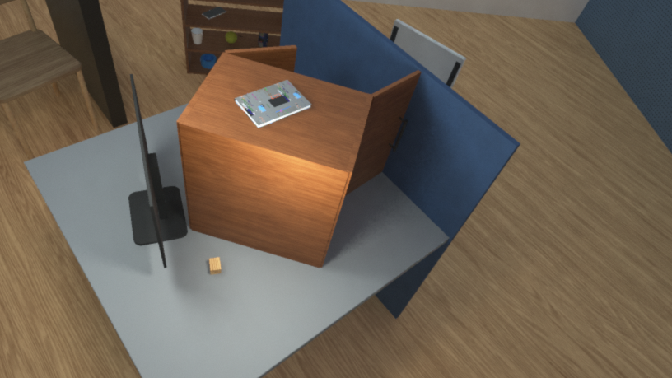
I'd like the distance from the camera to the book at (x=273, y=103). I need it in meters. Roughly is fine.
1.3

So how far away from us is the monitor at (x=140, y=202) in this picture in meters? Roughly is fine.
1.6

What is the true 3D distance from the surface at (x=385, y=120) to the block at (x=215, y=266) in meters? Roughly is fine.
0.7

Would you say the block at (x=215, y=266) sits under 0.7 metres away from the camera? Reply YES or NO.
NO

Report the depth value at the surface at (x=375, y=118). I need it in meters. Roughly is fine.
1.5

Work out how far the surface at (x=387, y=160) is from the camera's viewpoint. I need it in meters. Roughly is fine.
1.8

